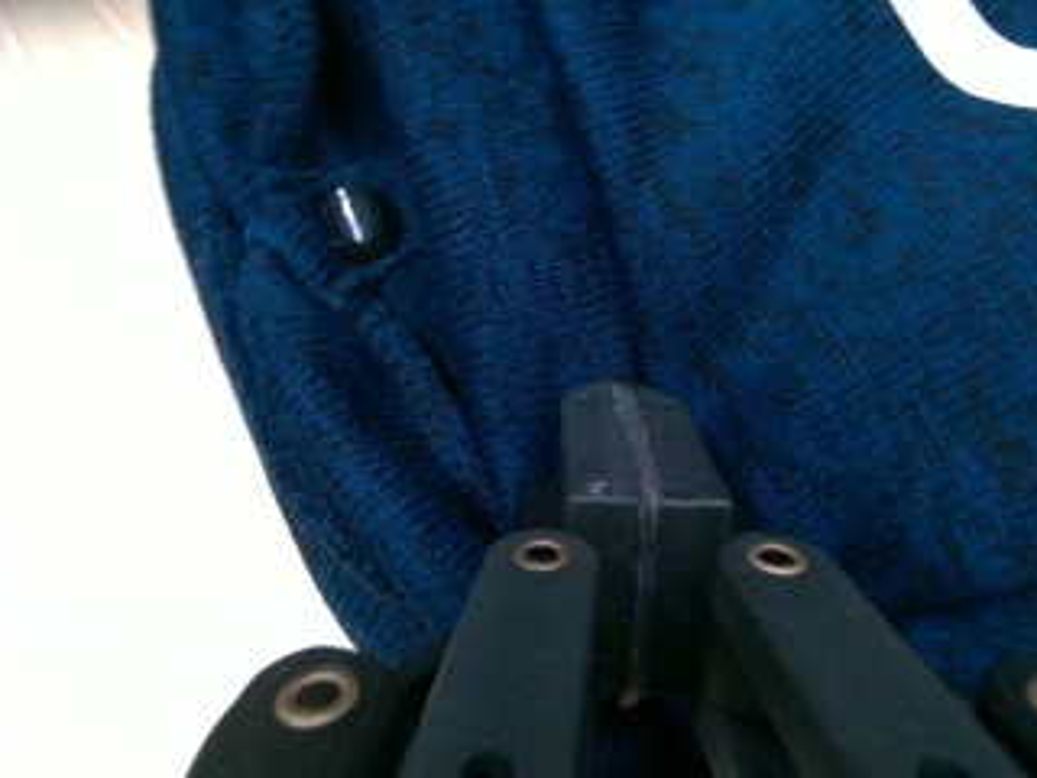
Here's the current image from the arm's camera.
Input: How wide do my fingers need to spread to hold the small dark button at x=358, y=215?
Output: approximately 1.2 cm
Input: how far away is the blue fabric at x=908, y=267 from the camera in this shot
Output: approximately 10.2 cm
